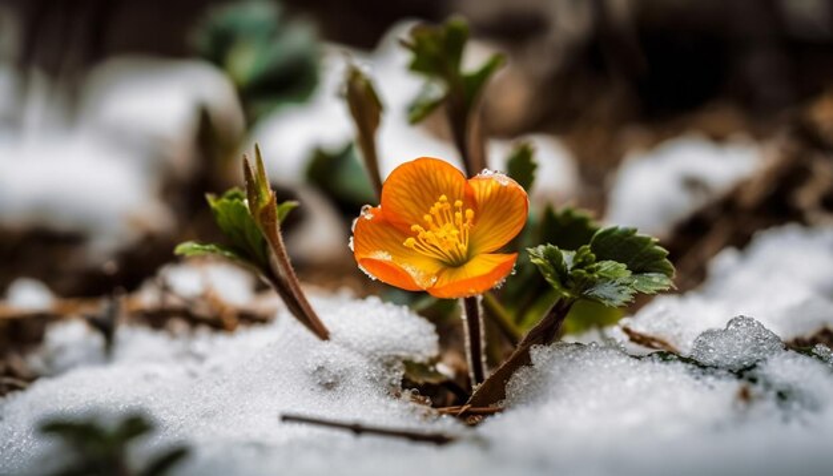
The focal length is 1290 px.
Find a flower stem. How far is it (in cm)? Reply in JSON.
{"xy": [522, 355], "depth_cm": 25.5}
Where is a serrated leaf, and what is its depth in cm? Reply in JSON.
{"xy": [446, 68], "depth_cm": 31.2}
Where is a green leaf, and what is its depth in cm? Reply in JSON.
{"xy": [606, 267], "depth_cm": 24.5}
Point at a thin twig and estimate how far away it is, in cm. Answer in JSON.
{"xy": [371, 430], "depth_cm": 22.4}
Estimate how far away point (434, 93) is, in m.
0.316
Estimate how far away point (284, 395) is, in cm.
25.8
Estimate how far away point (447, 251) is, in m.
0.261
